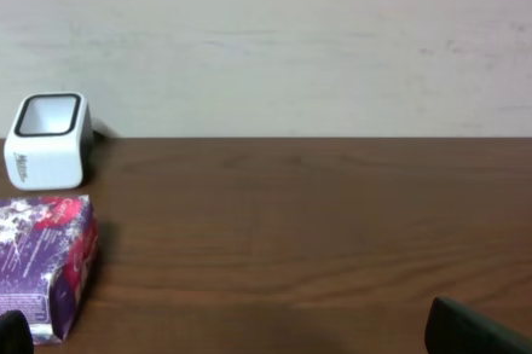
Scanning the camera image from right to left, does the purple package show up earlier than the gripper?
no

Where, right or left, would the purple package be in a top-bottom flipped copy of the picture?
left

